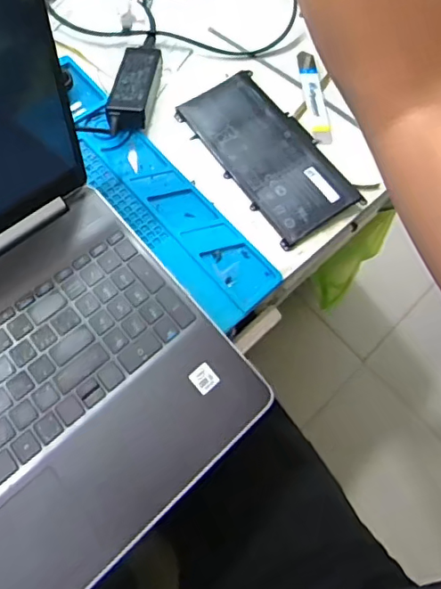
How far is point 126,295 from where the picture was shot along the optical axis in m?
0.447

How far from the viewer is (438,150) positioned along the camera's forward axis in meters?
0.259

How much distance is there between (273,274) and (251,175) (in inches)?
4.00

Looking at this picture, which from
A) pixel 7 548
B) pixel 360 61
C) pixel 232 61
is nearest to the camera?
pixel 360 61

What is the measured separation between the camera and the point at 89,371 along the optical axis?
1.385ft

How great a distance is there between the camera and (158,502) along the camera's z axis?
414 mm

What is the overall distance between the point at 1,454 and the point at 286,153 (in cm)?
36.0

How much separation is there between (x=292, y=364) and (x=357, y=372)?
145 mm

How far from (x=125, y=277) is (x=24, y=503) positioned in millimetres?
174

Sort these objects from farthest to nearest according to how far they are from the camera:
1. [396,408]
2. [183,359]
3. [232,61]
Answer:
1. [396,408]
2. [232,61]
3. [183,359]

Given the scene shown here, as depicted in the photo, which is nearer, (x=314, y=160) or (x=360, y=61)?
(x=360, y=61)

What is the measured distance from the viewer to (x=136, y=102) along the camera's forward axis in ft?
1.600

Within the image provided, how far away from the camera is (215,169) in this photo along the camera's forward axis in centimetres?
52.1

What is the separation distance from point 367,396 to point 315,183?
872mm

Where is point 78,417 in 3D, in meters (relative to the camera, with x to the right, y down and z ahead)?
(-0.105, 0.087, 0.413)

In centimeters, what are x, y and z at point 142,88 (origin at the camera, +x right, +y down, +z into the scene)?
(-7.5, -20.0, 49.6)

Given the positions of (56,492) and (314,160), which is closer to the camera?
(56,492)

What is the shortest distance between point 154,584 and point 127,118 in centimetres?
73.0

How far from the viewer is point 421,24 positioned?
0.819 ft

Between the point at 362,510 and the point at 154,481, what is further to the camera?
the point at 362,510

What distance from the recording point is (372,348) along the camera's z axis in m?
1.256

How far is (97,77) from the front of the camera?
1.756 feet

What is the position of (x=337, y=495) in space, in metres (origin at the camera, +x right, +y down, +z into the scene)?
(0.123, 0.211, 0.662)
